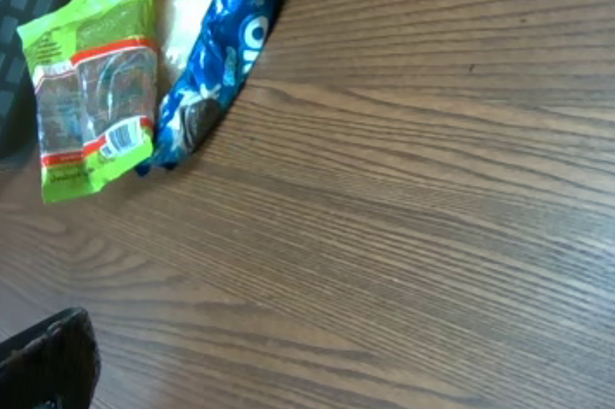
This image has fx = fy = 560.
sideways offset of the blue packet at (240, 14) from fingertips - left: 0.098 meters
end effector advance needed to reach the blue packet at (240, 14) - 0.358 meters
L/R of the green packet at (90, 57) w.r.t. gripper - left
